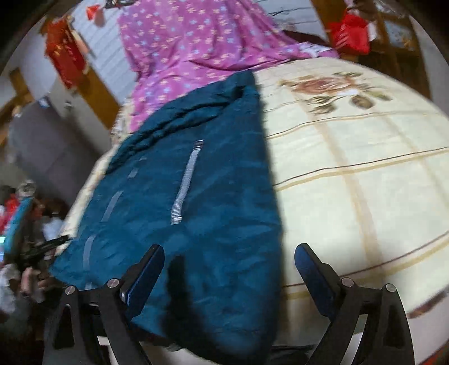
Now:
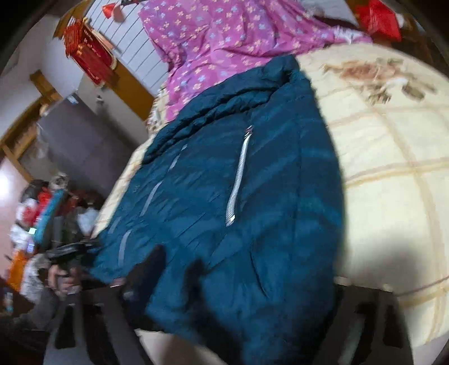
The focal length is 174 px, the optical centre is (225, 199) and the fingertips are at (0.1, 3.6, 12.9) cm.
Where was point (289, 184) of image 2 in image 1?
[227, 190]
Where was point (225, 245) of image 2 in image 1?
[172, 241]
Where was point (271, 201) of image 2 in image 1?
[212, 204]
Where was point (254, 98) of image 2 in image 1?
[207, 113]
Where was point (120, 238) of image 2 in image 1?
[84, 242]
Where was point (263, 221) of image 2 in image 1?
[205, 220]
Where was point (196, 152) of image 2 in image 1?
[153, 162]
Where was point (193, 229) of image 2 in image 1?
[147, 229]
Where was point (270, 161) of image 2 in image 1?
[212, 170]
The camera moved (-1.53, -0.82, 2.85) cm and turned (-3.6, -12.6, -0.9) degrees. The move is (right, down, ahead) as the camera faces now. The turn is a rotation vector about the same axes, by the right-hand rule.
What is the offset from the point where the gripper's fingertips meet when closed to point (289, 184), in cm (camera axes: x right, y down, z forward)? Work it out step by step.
Same point in image 1: (227, 190)
Lens distortion: too large to triangulate
Depth ~ 12.1 cm
Right of the camera ~ 4.7 cm
Down from the camera ~ -1.1 cm
From the fingertips = (right, down, depth) - fingertips = (4.7, -1.1, 12.1) - (0.1, 3.6, 12.9) = (4.6, -4.7, -0.8) cm
Between the fingers? no
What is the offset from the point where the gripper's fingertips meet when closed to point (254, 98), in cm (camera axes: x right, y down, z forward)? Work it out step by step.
Same point in image 1: (207, 113)
Lens distortion: too large to triangulate
Depth ~ 26.9 cm
Right of the camera ~ 5.2 cm
Down from the camera ~ -18.1 cm
From the fingertips = (right, down, depth) - fingertips = (5.2, -18.1, 26.9) - (0.1, 3.6, 12.9) = (5.1, -21.7, 14.0) cm
Between the fingers? no
